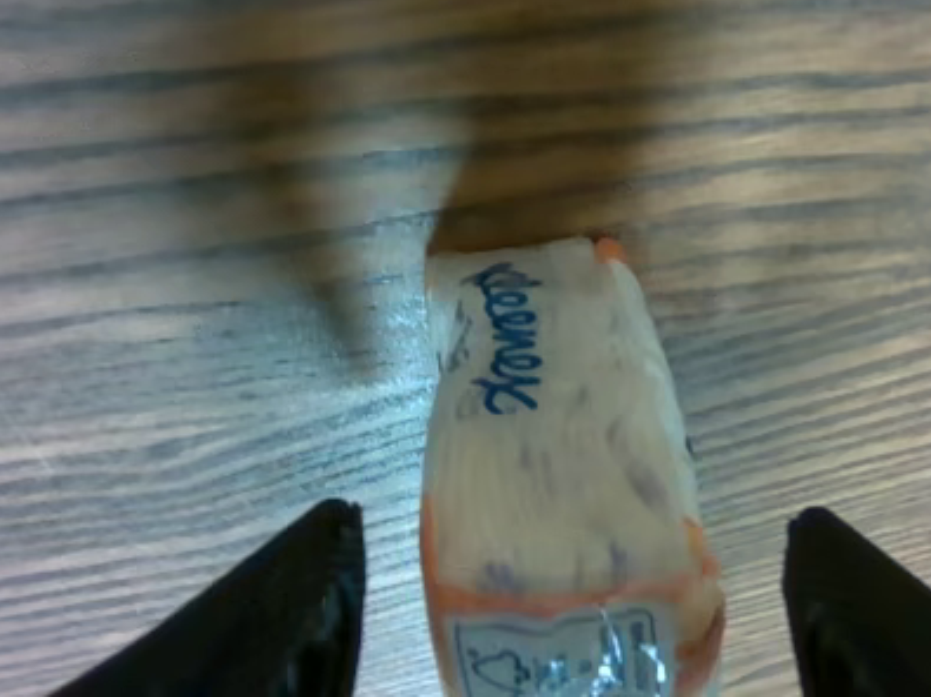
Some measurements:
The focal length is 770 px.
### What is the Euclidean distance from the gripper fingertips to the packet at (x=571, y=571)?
0.03 m.

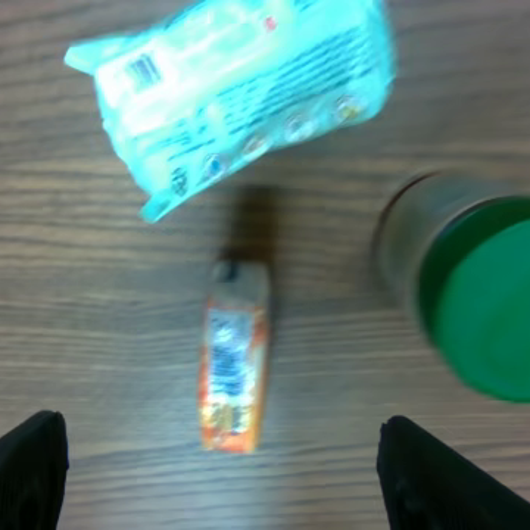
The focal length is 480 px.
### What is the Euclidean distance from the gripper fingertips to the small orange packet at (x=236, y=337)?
0.09 m.

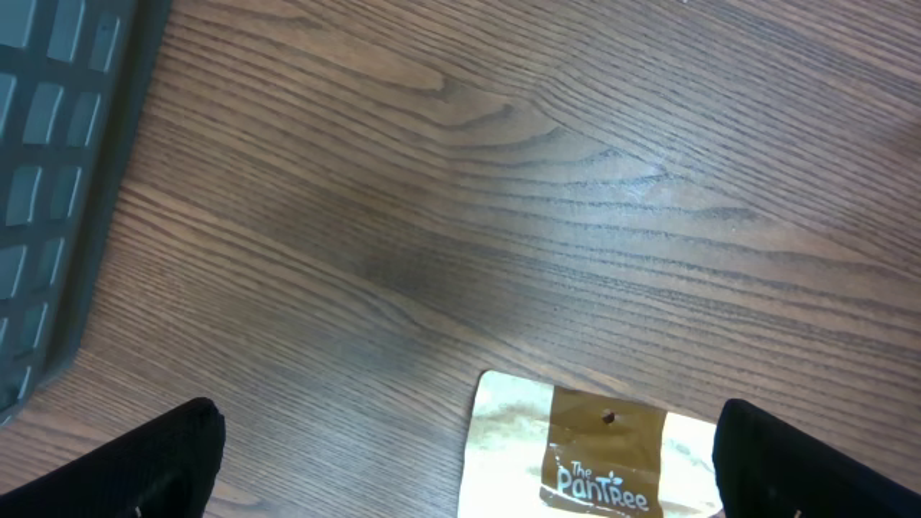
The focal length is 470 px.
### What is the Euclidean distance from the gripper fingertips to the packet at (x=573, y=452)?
0.22 m.

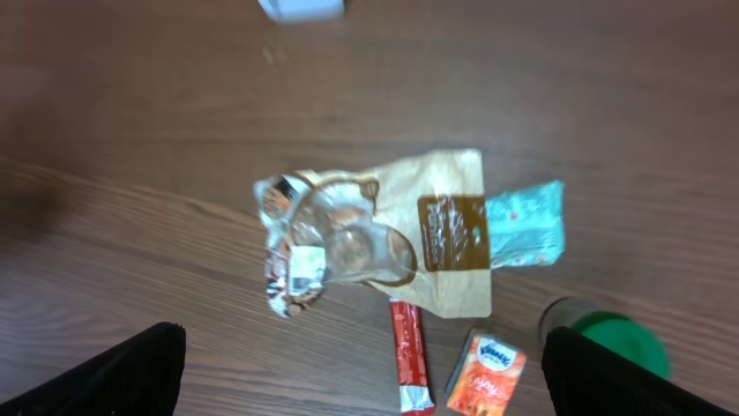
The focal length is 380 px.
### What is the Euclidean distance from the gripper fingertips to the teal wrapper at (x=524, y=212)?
0.29 m.

